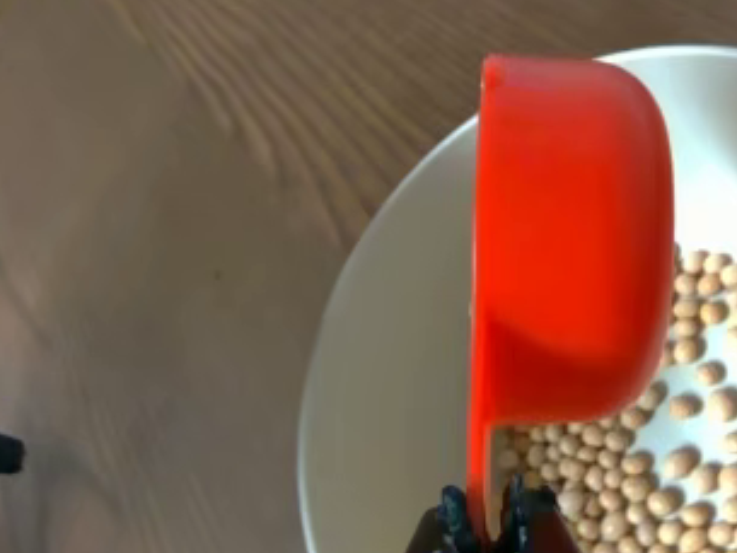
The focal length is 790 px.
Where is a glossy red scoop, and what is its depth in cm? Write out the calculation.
Pixel: (576, 218)
Opposite edges: (472, 294), (670, 298)
Size in pixels = √((670 - 472)² + (298 - 294)²) = 198 px
Real size ≈ 2.6 cm
Depth = focal length · real size / size in pixels = 790 · 2.6 / 198 = 10.4 cm
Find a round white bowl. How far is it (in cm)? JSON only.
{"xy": [404, 339], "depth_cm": 23.0}
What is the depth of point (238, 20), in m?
0.501
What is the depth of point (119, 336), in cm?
45.1
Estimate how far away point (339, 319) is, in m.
0.219
